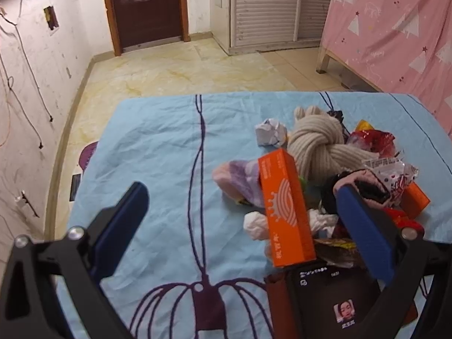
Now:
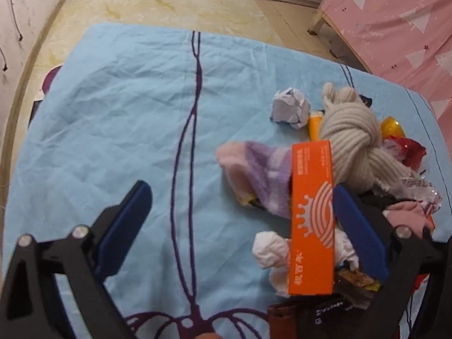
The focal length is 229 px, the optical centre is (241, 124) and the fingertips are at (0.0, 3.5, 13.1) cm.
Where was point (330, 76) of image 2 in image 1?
[309, 103]
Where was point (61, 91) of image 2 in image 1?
[106, 146]
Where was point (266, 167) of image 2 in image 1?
[245, 175]
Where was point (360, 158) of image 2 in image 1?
[320, 153]
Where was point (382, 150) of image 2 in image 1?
[344, 144]
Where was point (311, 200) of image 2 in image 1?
[275, 194]
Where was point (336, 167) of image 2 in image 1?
[297, 165]
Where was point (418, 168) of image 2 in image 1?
[391, 152]
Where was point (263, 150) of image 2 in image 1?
[243, 164]
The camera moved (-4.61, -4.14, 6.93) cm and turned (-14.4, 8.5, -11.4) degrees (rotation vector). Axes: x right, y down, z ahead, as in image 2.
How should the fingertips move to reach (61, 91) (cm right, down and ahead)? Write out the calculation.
Same point in image 1: (106, 146)
Lens distortion: too large to triangulate
Depth ≈ 15.8 cm
Right of the camera ≈ -16.4 cm
Down from the camera ≈ -3.0 cm
Offset = (right, down, depth) - fingertips = (-16.4, -3.0, 15.8) - (0.0, 3.5, 13.1) = (-16.4, -6.5, 2.7) cm
Between the fingers? no
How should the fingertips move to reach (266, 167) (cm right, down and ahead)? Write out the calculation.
Same point in image 1: (245, 175)
Lens distortion: small
Corrected for the turn = (245, 175) rotated by (14.4, -8.5, 11.4) degrees = (207, 114)
Disparity in x = 207 - 266 = -59 px
Pixels from centre = 207 - 241 = -34 px
Depth = (focal length · move right - pixels from centre · move ahead) / disparity = (229 · (-4.61) - (-34) · 6.93) / (-59) = (-1055.69 - (-235.62)) / (-59) = -820.07 / (-59) = 13.9 cm
Right of the camera = (x - centre x) · depth / focal length = (266 - 241) · 13.9 / 229 = 1.5 cm
Down from the camera = (y - centre y) · depth / focal length = (167 - 124) · 13.9 / 229 = 2.6 cm
Offset = (right, down, depth) - fingertips = (1.5, 2.6, 13.9) - (0.0, 3.5, 13.1) = (1.5, -0.9, 0.8) cm
Between the fingers? maybe
